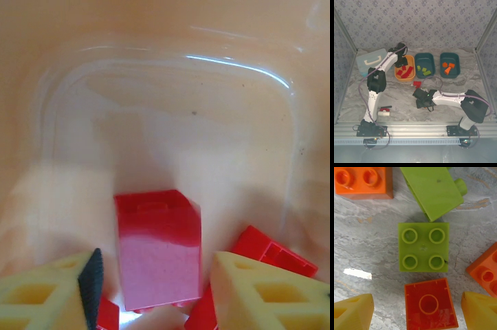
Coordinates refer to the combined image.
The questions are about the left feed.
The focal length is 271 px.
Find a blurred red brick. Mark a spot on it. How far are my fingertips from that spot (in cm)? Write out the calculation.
Where the fingertips would meet: pixel (154, 266), depth ≈ 9.3 cm
Blurred red brick: pixel (158, 248), depth ≈ 10.0 cm
Forward = object depth − fingertip depth = 10.0 − 9.3 = 0.7 cm
Right of the fingertips ≈ 0.1 cm
Down from the fingertips ≈ -0.4 cm
Distance = √(forward² + right² + down²) = √(0.7² + 0.1² + (-0.4)²) = 0.8 cm
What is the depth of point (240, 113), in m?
0.128
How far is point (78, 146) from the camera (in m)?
0.120
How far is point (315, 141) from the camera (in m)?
0.131
